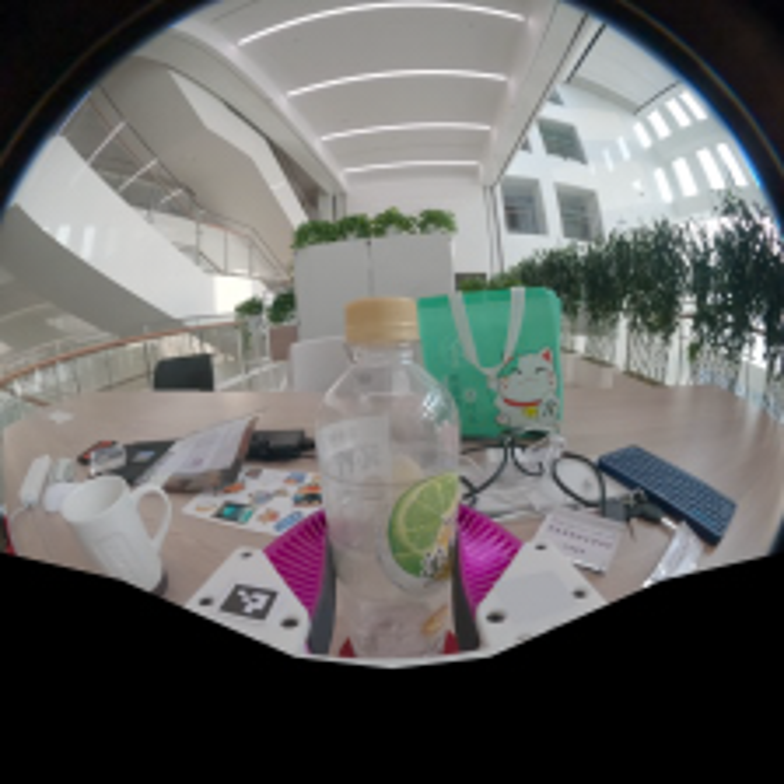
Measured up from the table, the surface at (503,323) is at 21 centimetres.
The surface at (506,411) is 6 centimetres above the table.
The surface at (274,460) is 0 centimetres above the table.
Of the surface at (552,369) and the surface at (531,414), the surface at (531,414) is lower.
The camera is 22 centimetres above the table.
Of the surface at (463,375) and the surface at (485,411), the surface at (463,375) is higher.
